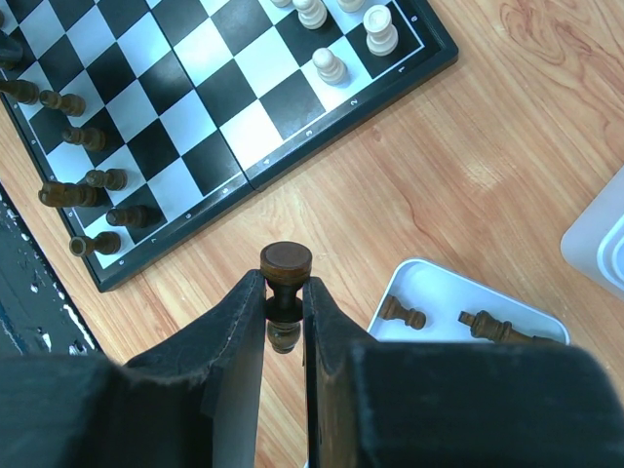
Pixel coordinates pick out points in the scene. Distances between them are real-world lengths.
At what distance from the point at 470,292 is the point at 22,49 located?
35.7cm

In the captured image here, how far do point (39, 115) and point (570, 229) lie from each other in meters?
0.361

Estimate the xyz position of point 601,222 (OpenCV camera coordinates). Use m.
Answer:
(0.135, -0.005, 0.198)

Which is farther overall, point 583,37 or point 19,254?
point 19,254

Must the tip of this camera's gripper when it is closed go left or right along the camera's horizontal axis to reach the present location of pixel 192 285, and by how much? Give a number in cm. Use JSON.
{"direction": "left", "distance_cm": 7.5}

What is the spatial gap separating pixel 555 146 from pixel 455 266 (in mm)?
85

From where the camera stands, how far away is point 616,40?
223mm

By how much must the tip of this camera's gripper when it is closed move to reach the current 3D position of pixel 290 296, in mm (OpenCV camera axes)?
(3, 3, -12)

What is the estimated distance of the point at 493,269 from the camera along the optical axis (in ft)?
0.805

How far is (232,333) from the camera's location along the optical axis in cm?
8.9

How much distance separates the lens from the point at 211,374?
0.062 m

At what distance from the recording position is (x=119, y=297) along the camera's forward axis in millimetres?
313

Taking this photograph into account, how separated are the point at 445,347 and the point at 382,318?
224 millimetres

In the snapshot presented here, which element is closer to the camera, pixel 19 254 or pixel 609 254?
pixel 609 254

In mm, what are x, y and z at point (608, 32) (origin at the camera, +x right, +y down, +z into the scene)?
(157, -107, 223)

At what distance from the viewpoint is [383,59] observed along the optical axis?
0.237 metres

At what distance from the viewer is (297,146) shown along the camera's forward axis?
0.833 feet

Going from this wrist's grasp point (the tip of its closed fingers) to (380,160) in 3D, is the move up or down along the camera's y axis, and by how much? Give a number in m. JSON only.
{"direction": "up", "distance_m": 0.062}

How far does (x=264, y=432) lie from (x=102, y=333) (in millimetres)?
146

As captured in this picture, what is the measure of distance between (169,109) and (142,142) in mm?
30

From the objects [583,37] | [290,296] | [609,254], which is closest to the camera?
[290,296]

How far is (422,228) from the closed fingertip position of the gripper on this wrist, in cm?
13.1

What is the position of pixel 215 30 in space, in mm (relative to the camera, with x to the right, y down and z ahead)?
(-61, -129, 262)

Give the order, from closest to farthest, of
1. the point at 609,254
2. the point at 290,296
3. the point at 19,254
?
the point at 290,296, the point at 609,254, the point at 19,254

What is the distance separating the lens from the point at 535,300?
24.1cm

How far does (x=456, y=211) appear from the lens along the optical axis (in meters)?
0.249
